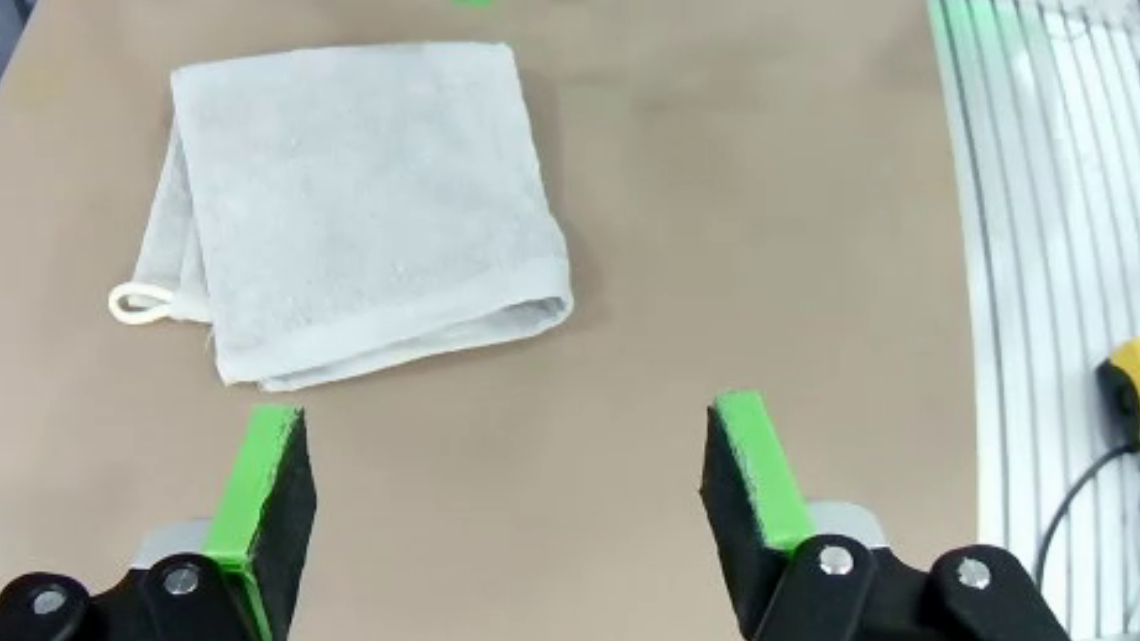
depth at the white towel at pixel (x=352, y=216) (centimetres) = 47.0
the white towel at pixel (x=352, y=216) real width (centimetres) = 21.8
